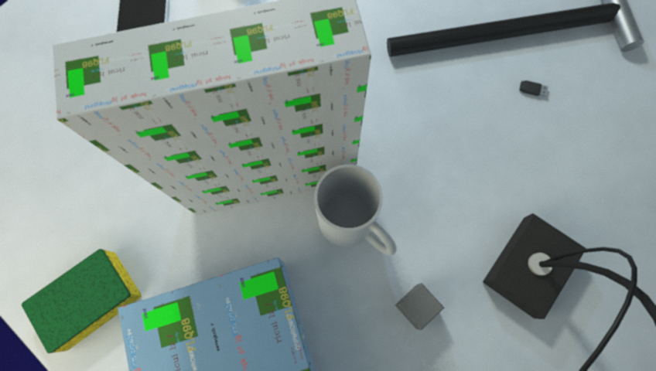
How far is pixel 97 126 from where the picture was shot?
296mm

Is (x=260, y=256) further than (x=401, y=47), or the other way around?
(x=401, y=47)

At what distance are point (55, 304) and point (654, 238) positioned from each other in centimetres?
69.9

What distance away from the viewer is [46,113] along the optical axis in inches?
23.59

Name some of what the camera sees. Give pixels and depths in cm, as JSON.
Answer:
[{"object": "box", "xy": [223, 100], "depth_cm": 30.0}, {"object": "sponge", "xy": [80, 301], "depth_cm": 49.7}, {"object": "mug", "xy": [351, 208], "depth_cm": 55.2}, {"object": "plug", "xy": [533, 88], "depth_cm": 58.7}]

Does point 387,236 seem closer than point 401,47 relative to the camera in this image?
Yes

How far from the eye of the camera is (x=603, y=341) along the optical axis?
300 millimetres

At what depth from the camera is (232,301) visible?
1.530ft

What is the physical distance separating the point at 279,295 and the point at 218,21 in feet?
0.928

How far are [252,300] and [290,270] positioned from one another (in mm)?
80

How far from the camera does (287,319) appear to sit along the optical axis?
0.460 metres

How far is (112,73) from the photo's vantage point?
0.935 ft

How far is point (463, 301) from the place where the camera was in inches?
20.60

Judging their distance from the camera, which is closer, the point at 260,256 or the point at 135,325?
the point at 135,325

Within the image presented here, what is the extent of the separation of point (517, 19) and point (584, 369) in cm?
46.1

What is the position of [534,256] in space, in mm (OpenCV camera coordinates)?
(230, 79, 500)

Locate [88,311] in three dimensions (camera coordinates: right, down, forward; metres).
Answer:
(-0.264, 0.139, 0.494)

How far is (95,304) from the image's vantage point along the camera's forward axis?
496mm
